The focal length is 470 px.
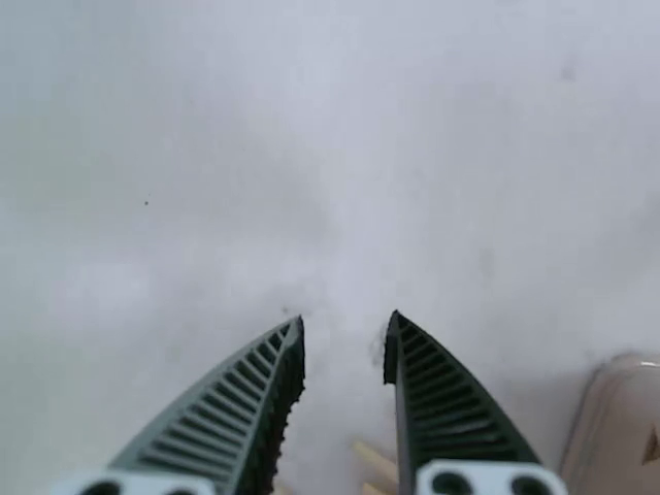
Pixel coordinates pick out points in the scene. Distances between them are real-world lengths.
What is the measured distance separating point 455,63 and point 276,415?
0.129 meters

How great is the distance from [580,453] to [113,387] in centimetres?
17.9

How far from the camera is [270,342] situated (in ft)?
0.399

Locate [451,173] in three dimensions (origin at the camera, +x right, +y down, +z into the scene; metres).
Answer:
(0.048, -0.025, 0.171)

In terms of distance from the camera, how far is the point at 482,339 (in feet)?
0.605

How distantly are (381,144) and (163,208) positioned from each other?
81 mm

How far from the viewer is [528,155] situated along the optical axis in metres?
0.171

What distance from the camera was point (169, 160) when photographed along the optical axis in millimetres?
164

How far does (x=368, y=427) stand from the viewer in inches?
7.48

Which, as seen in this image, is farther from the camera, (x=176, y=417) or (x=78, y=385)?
(x=78, y=385)

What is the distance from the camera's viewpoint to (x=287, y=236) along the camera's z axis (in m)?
0.172

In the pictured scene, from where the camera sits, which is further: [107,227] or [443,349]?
[107,227]

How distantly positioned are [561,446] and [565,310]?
0.193ft

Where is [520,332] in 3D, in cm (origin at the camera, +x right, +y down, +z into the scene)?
(7.9, 3.6, 18.5)

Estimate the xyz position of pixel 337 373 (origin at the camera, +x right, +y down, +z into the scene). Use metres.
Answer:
(0.007, 0.052, 0.185)

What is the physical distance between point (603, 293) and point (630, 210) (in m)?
0.033

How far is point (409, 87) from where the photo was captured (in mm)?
164

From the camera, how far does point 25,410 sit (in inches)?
7.08

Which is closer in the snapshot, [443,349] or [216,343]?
[443,349]

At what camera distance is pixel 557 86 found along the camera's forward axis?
16.7 cm

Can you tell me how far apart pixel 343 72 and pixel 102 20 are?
81mm
